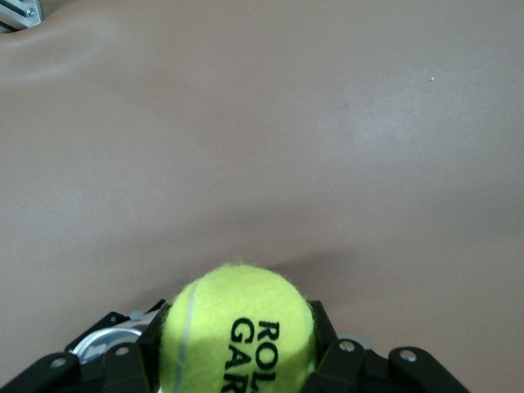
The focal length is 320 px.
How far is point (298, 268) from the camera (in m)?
0.448
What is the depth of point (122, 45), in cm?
45.9
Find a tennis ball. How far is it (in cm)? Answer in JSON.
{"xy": [239, 327], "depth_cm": 11.5}
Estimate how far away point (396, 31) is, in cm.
40.7
